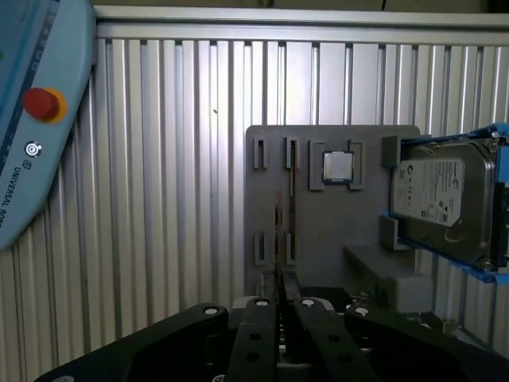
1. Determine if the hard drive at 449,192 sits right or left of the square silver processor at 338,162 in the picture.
right
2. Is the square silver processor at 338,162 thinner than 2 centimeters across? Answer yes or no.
no
